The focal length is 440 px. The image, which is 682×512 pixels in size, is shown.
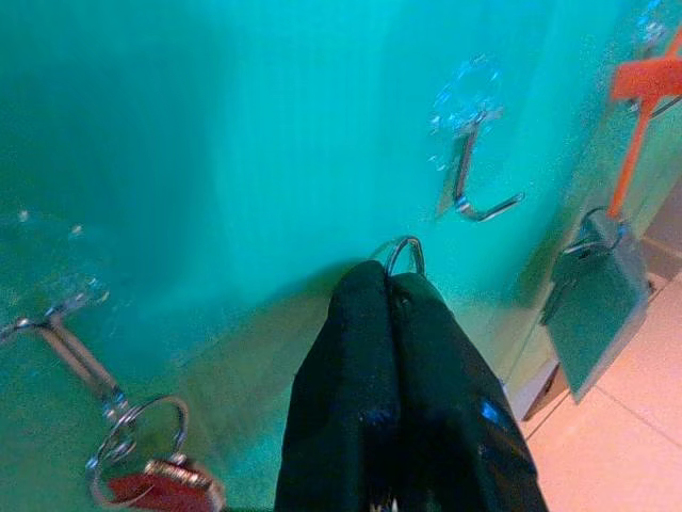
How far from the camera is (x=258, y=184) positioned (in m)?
0.071

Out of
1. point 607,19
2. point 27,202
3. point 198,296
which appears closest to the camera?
point 27,202

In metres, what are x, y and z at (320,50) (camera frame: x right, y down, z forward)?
(-0.004, -0.031, 0.065)

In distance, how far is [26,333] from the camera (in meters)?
0.060

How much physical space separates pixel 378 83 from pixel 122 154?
0.043m

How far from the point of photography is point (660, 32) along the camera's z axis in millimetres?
146

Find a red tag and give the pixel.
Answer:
(155, 480)

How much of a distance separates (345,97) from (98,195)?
0.133ft

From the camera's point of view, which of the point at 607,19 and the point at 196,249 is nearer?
the point at 196,249

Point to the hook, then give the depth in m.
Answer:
[465,164], 0.104 m

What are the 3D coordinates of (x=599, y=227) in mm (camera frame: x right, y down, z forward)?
(106, -11, 180)

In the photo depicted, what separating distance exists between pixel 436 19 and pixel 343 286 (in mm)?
55

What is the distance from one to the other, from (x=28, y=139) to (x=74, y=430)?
5.1 centimetres

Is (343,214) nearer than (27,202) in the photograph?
No

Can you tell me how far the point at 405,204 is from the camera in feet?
0.329

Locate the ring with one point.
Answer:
(403, 253)

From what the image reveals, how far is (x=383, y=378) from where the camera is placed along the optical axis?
66mm

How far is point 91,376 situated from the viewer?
0.071m

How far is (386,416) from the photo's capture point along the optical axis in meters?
0.060

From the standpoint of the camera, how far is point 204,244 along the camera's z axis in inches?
2.79
